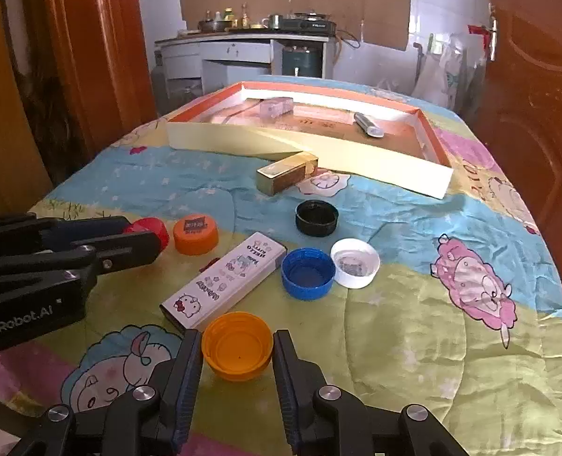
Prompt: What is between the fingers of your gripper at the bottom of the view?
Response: A round orange cap

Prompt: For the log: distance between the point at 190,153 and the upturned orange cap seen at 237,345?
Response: 24.1 cm

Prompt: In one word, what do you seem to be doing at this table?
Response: Grasping

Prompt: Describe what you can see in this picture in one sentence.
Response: Two black grippers reach over a table with a colourful cartoon sheep cloth, where coloured round caps, small boxes and a large shallow open box are laid out, with a desk and wooden doors behind.

